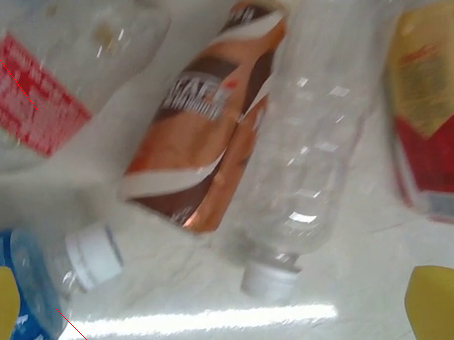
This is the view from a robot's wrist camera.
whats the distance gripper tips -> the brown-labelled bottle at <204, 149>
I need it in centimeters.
~10.4 centimeters

